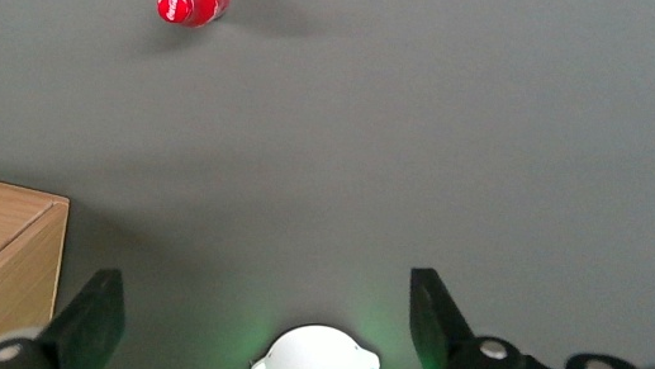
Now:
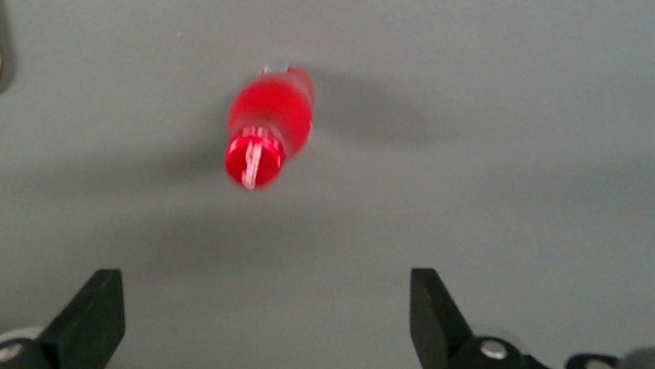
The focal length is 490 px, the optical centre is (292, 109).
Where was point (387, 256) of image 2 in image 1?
[281, 117]
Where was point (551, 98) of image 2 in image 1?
[391, 7]
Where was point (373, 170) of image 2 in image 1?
[271, 54]
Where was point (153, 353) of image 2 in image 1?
[117, 187]
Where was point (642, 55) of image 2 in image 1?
out of view
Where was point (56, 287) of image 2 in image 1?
[46, 137]
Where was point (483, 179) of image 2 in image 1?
[346, 62]
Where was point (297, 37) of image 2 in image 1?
out of view
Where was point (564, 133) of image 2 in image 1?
[400, 32]
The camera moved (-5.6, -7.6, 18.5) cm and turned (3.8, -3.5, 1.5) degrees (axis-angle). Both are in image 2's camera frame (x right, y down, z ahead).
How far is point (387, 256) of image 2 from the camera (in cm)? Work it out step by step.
In image 1: (281, 117)
Lens distortion: small
Corrected for the turn = (281, 117) rotated by (-3.8, 3.5, -1.5) degrees = (312, 150)
Disparity in y = 150 - 256 = -106 px
Pixels from centre = 150 - 109 = 41 px
Depth = (focal length · move down - pixels from centre · move ahead) / disparity = (490 · (-7.6) - 41 · 18.5) / (-106) = (-3724 - 758.5) / (-106) = -4482.5 / (-106) = 42.3 cm
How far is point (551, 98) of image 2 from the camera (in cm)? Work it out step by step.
In image 1: (391, 7)
Lens distortion: small
Corrected for the turn = (391, 7) rotated by (-3.8, 3.5, -1.5) degrees = (419, 36)
Disparity in x = 419 - 551 = -132 px
Pixels from centre = 419 - 292 = 127 px
Depth = (focal length · move right - pixels from centre · move ahead) / disparity = (490 · (-5.6) - 127 · 18.5) / (-132) = (-2744 - 2349.5) / (-132) = -5093.5 / (-132) = 38.6 cm
